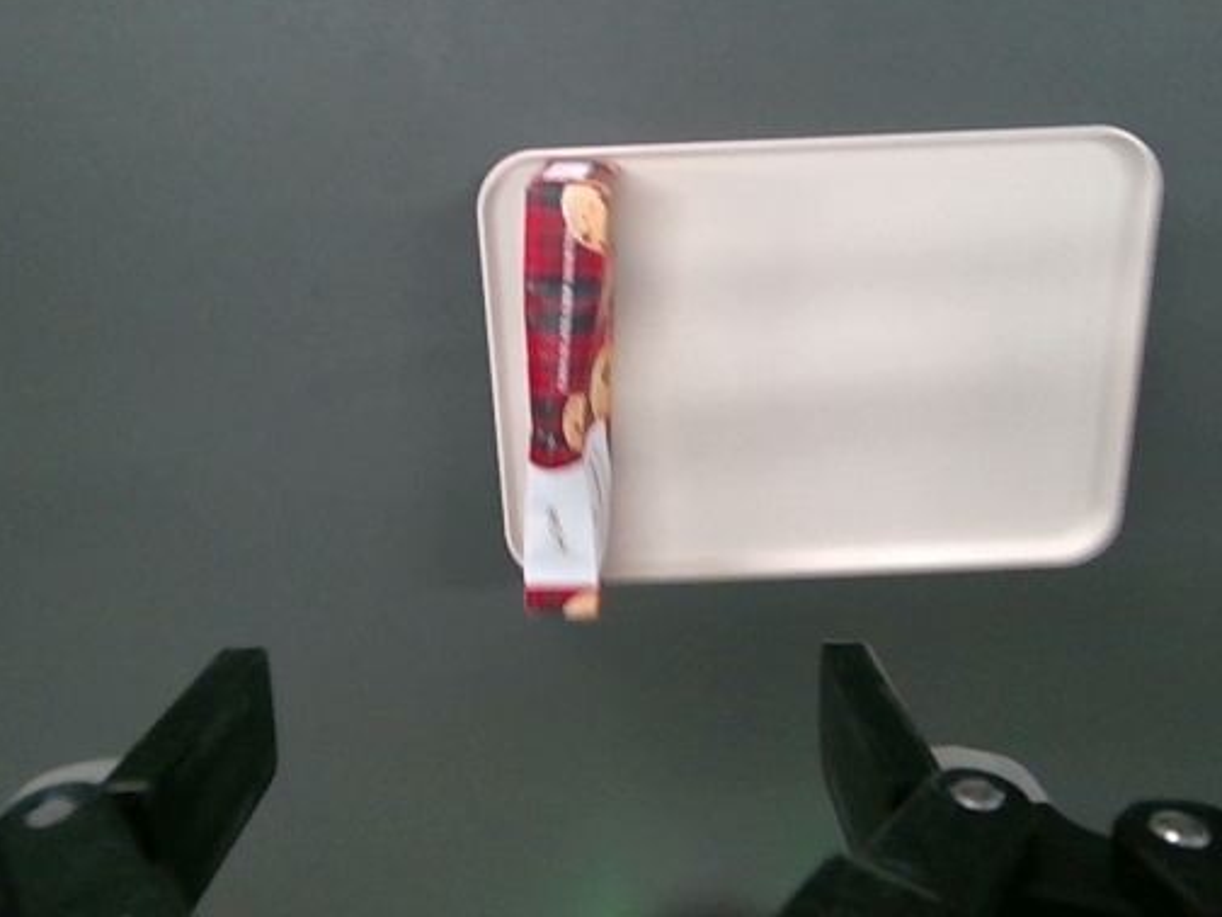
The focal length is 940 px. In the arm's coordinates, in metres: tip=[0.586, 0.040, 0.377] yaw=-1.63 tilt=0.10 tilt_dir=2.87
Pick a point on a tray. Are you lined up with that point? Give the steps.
Tray: at (891, 348)
Going straight down, the gripper lands at: (590, 302)
Error right in the image ~ 0.168 m
Error up in the image ~ -0.047 m
Image right, in the arm's axes = (cos(yaw), sin(yaw)) = (cos(-1.63), sin(-1.63)) = (-0.059, -0.998)
Image up, in the arm's axes = (-sin(yaw), cos(yaw)) = (0.998, -0.059)
Move = error right * image right + error up * image up = 0.168 * (-0.059, -0.998) + (-0.047) * (0.998, -0.059) = (-0.057, -0.165) m
Target = tip + move = (0.586, 0.040) + (-0.057, -0.165) = (0.529, -0.125) m
Distance to move = sqrt((-0.057)**2 + (-0.165)**2) = 0.175 m
Lined up (within 0.02 m)? 0.175 >= 0.02, so no
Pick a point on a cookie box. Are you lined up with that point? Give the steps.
Cookie box: at (568, 384)
Going straight down, the gripper lands at: (590, 302)
Error right in the image ~ -0.011 m
Error up in the image ~ -0.039 m
Image right, in the arm's axes = (cos(yaw), sin(yaw)) = (cos(-1.63), sin(-1.63)) = (-0.059, -0.998)
Image up, in the arm's axes = (-sin(yaw), cos(yaw)) = (0.998, -0.059)
Move = error right * image right + error up * image up = -0.011 * (-0.059, -0.998) + (-0.039) * (0.998, -0.059) = (-0.038, 0.013) m
Target = tip + move = (0.586, 0.040) + (-0.038, 0.013) = (0.548, 0.053) m
Distance to move = sqrt((-0.038)**2 + 0.013**2) = 0.040 m
Lined up (within 0.02 m)? 0.040 >= 0.02, so no
